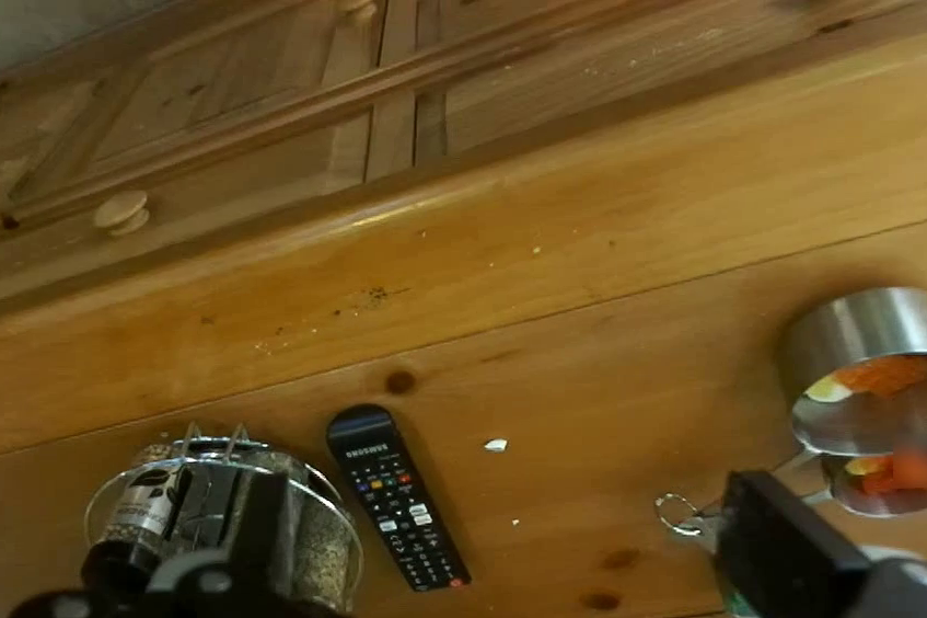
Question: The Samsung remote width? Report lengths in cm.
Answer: 4.3 cm.

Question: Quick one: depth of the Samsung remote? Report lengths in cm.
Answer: 49.4 cm.

